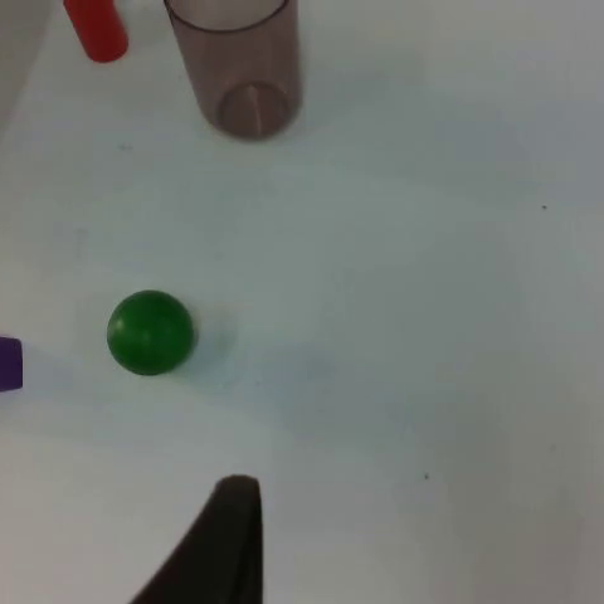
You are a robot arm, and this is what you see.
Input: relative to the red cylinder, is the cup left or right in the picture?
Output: Right
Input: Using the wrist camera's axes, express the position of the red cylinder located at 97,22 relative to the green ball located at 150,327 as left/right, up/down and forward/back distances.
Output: 4.8 centimetres left, 18.7 centimetres up, 9.1 centimetres forward
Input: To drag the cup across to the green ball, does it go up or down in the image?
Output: Down
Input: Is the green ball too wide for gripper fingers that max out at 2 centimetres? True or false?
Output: True
